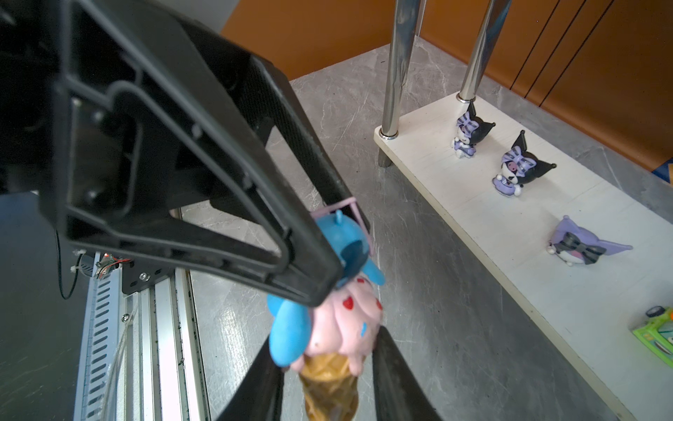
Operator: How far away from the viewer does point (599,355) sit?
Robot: Roughly 21 cm from the viewpoint.
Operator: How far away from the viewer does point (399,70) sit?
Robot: Roughly 30 cm from the viewpoint.
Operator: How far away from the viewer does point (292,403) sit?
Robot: Roughly 26 cm from the viewpoint.
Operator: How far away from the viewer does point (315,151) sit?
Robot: Roughly 9 cm from the viewpoint.
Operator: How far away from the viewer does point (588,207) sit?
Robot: Roughly 28 cm from the viewpoint.
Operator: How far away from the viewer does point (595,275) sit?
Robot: Roughly 24 cm from the viewpoint.
